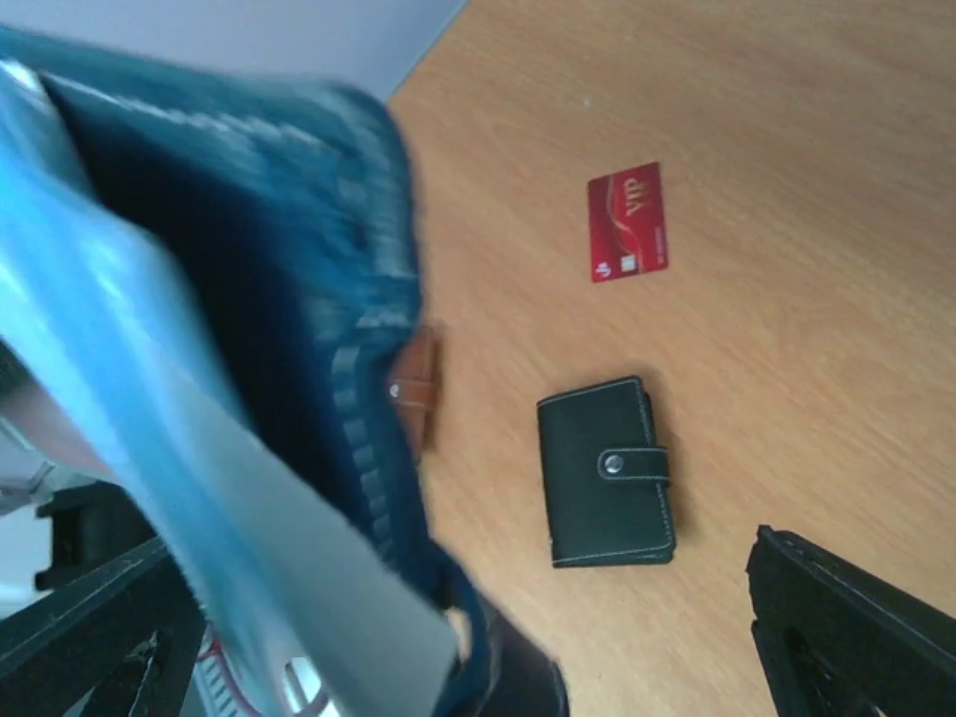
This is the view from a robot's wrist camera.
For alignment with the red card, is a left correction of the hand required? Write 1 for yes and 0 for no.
0
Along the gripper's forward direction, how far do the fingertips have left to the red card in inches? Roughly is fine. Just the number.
13
